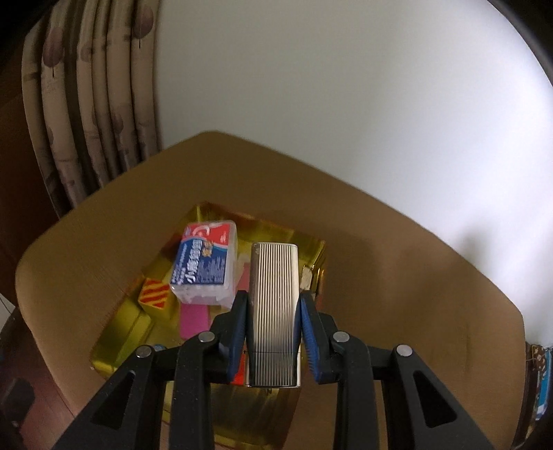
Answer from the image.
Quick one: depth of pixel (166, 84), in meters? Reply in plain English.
Close to 0.529 m.

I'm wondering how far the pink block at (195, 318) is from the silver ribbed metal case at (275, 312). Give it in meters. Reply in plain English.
Best guess: 0.145 m.

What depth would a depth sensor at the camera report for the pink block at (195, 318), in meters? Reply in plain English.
The depth is 0.206 m.

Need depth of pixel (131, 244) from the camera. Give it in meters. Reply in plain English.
The camera is 0.276 m from pixel (131, 244).

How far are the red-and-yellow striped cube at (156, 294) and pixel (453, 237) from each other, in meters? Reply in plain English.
Around 0.640 m, point to point.

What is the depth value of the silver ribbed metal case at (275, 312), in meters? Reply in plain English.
Maybe 0.102 m.

